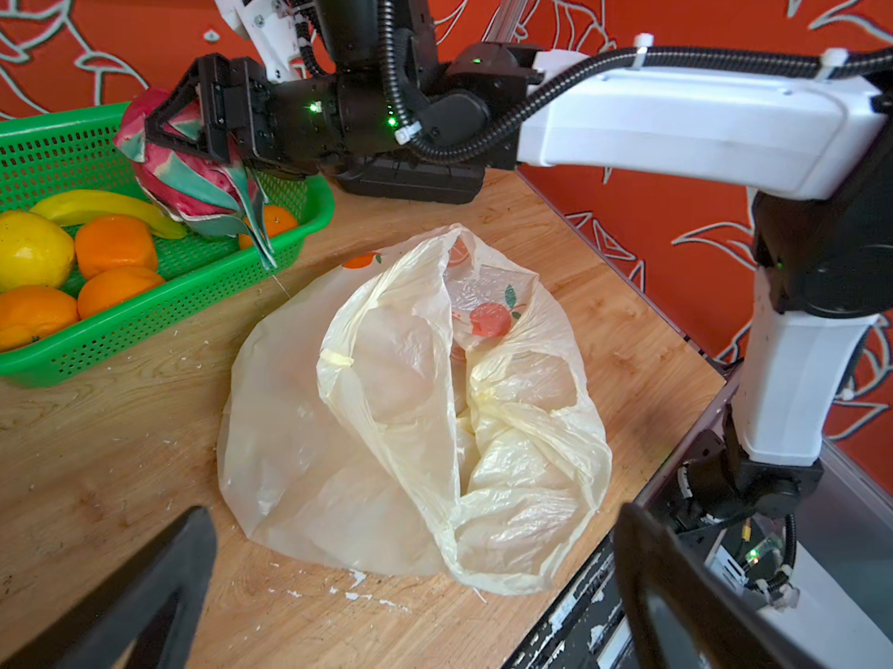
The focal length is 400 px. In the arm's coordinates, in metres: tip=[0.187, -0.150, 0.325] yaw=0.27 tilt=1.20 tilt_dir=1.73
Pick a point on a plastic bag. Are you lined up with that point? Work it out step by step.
Plastic bag: at (416, 452)
Going straight down, the gripper lands at: (301, 631)
Error right in the image ≈ 0.054 m
Error up in the image ≈ 0.086 m
Image right, in the arm's axes = (cos(yaw), sin(yaw)) = (cos(0.27), sin(0.27)) = (0.964, 0.267)
Image up, in the arm's axes = (-sin(yaw), cos(yaw)) = (-0.267, 0.964)
Move = error right · image right + error up · image up = 0.054 · (0.964, 0.267) + 0.086 · (-0.267, 0.964) = (0.029, 0.097) m
Target = tip + move = (0.187, -0.150) + (0.029, 0.097) = (0.216, -0.053) m
Length of the move = √(0.029² + 0.097²) = 0.101 m
Lined up (within 0.02 m)? 0.101 ≥ 0.02, so no
